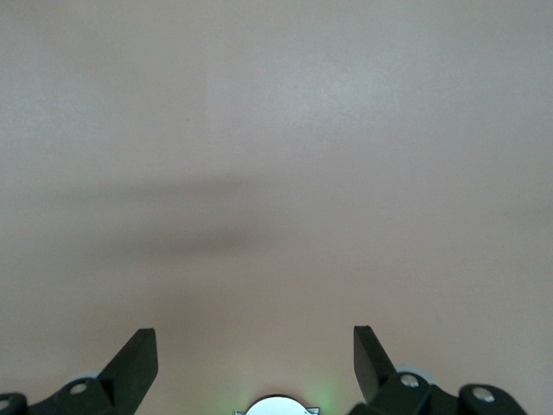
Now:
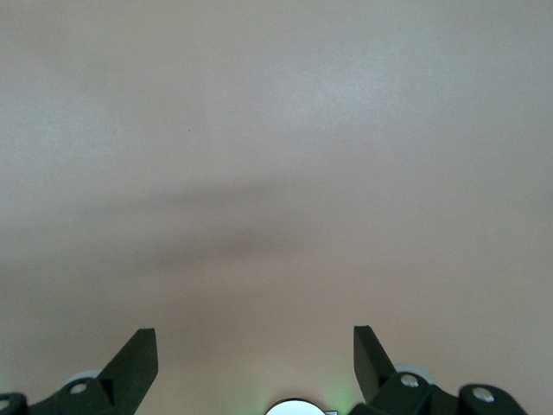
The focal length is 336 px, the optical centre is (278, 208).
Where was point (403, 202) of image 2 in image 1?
[396, 205]
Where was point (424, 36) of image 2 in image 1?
[428, 42]
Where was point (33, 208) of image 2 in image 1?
[14, 191]
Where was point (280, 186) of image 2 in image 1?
[276, 182]
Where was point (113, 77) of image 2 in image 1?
[110, 58]
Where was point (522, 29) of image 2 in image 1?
[519, 44]
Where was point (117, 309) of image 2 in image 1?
[101, 299]
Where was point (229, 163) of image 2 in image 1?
[226, 156]
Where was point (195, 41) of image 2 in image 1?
[199, 27]
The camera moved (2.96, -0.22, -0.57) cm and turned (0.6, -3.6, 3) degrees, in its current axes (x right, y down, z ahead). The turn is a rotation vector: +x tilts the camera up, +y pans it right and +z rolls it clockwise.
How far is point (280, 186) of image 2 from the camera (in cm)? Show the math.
In image 1: (276, 182)
Lens distortion: small
Without the rotation = (276, 182) rotated by (-0.6, 3.6, -3) degrees = (296, 185)
Disparity in x = 296 - 280 = 16 px
Pixels from centre = 296 - 278 = 18 px
Depth = (focal length * move right - pixels from centre * move ahead) / disparity = (336 * 2.96 - 18 * (-0.57)) / 16 = (994.56 - (-10.26)) / 16 = 1004.82 / 16 = 62.8 cm
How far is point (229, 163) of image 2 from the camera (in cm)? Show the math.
In image 1: (226, 156)
Lens distortion: small
Without the rotation = (226, 156) rotated by (-0.6, 3.6, -3) degrees = (245, 162)
Disparity in x = 245 - 229 = 16 px
Pixels from centre = 245 - 278 = -33 px
Depth = (focal length * move right - pixels from centre * move ahead) / disparity = (336 * 2.96 - (-33) * (-0.57)) / 16 = (994.56 - 18.81) / 16 = 975.75 / 16 = 61.0 cm
